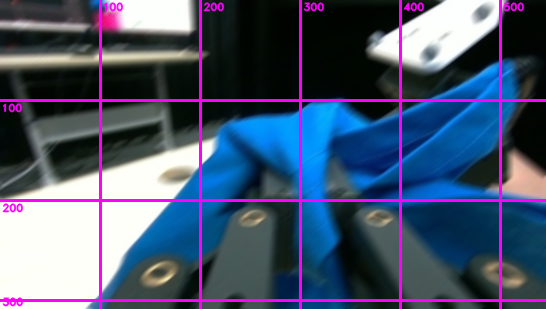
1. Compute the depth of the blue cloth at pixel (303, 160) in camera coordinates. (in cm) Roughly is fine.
About 9 centimeters
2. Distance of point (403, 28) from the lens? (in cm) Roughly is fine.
About 16 centimeters
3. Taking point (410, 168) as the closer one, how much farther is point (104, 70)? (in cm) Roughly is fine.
About 178 centimeters
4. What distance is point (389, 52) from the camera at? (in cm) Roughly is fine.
About 15 centimeters
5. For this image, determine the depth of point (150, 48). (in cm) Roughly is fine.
About 174 centimeters
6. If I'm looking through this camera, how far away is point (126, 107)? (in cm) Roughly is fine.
About 189 centimeters
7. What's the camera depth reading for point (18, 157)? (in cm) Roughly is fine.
About 180 centimeters
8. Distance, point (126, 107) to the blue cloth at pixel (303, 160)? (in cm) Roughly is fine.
About 209 centimeters
